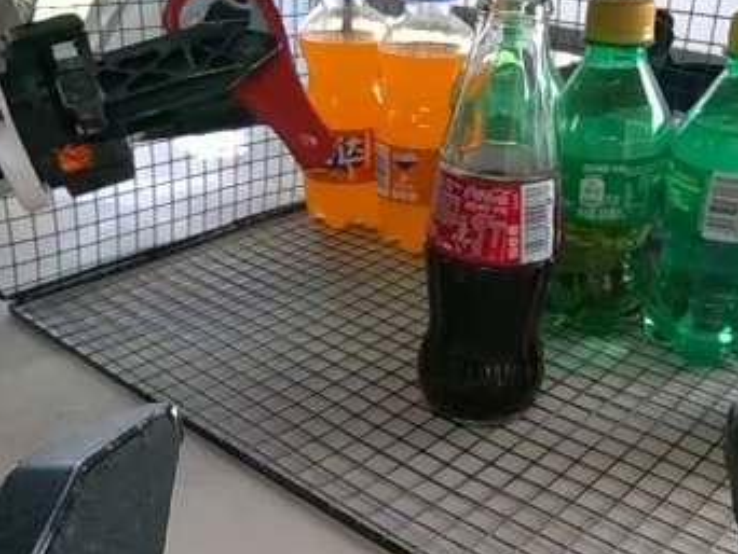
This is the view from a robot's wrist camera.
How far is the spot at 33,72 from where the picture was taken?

33.6 centimeters.

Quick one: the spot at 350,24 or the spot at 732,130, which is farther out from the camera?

The spot at 350,24.

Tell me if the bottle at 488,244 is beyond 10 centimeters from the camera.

Yes.

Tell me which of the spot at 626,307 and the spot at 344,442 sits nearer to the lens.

The spot at 344,442.

